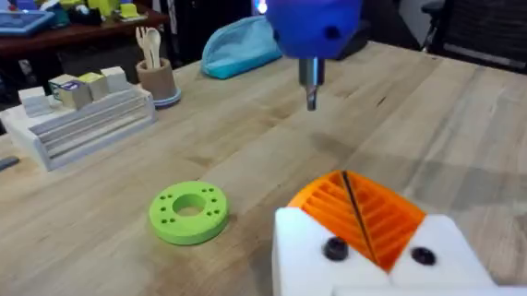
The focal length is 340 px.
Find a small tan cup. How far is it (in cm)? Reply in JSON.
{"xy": [156, 78], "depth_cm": 57.6}
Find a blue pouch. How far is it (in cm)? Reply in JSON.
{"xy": [240, 47], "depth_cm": 71.8}
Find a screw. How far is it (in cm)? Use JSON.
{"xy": [334, 247], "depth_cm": 11.5}
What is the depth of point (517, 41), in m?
1.412
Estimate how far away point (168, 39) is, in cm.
246.4
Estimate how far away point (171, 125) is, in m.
0.556
